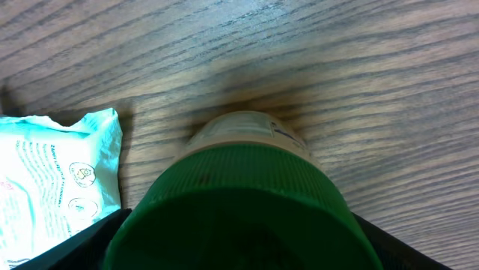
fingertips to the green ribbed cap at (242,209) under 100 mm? yes
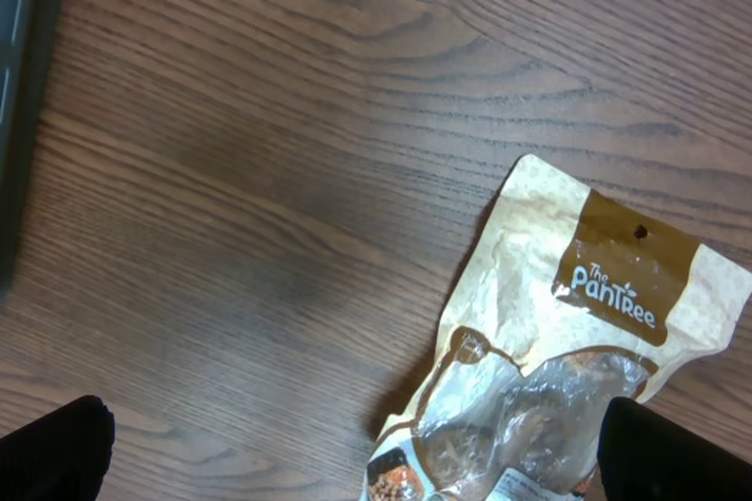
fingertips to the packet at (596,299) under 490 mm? yes
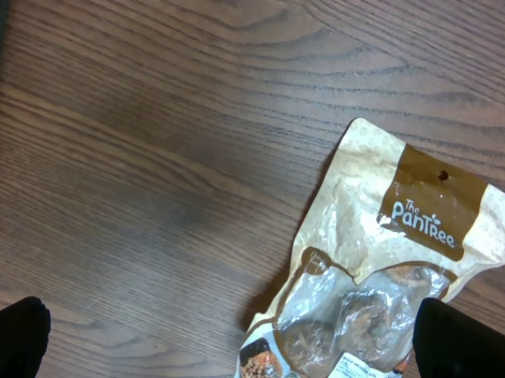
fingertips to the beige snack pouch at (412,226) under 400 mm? yes
